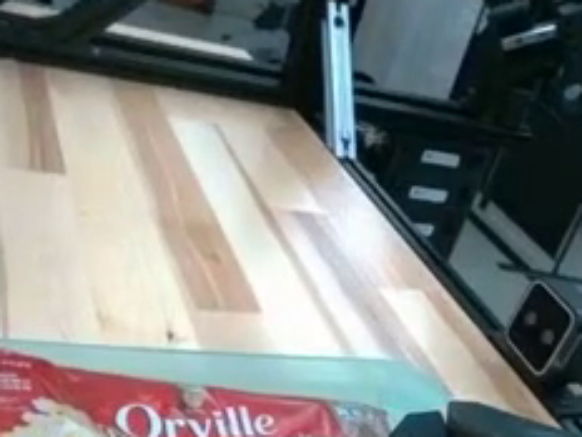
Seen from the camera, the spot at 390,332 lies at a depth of 0.488 metres.
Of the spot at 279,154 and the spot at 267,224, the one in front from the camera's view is the spot at 267,224.
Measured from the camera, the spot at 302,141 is 0.789 metres away.
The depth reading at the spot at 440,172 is 0.965 metres.
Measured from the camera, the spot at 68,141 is 0.633 metres away.
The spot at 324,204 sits 0.651 metres from the camera.
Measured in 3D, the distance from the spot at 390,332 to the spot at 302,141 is 0.336 metres.
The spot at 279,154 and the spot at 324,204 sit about 0.099 metres from each other.
